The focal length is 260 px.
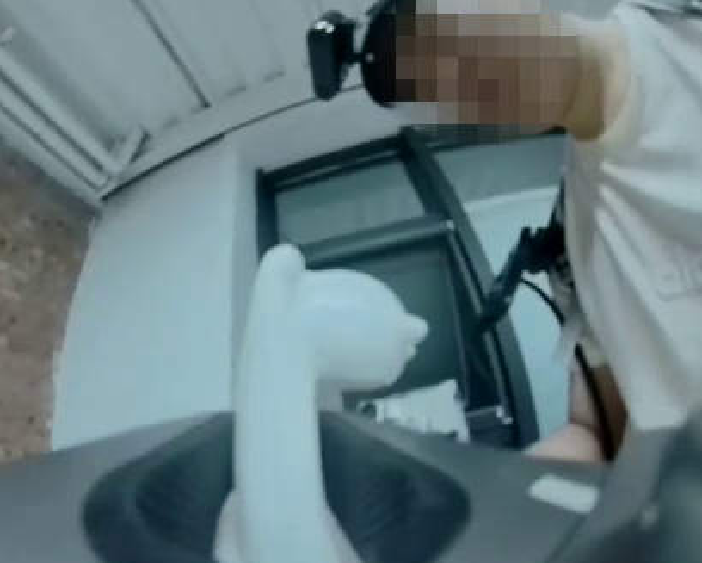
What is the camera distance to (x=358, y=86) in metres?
1.255

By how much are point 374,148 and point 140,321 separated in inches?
64.73

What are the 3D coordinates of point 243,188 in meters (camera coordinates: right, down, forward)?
(-0.539, -0.495, 1.226)

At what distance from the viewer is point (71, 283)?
978 mm

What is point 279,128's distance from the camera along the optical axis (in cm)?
132.4

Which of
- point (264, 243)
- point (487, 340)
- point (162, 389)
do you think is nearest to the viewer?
point (162, 389)

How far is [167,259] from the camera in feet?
3.225

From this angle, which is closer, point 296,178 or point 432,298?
point 432,298

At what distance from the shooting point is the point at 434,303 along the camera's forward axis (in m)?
1.205

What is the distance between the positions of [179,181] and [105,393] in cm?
120.1

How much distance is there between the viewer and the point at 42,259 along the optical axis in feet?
2.594

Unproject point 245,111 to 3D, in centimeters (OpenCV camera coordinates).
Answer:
(-53.1, -95.8, 120.2)

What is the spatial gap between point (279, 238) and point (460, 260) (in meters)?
0.976

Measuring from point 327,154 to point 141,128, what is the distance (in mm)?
1280

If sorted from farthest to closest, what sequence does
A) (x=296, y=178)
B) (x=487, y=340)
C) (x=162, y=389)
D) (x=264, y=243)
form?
(x=296, y=178) → (x=264, y=243) → (x=487, y=340) → (x=162, y=389)

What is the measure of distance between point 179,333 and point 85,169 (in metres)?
1.231

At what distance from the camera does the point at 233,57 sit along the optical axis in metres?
1.095

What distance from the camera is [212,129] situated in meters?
1.240

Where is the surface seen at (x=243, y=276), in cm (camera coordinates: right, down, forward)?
(-43.8, -2.3, 100.3)

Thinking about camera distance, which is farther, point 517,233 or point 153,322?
point 517,233

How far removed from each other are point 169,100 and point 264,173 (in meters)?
0.782

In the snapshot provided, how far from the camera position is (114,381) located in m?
0.753
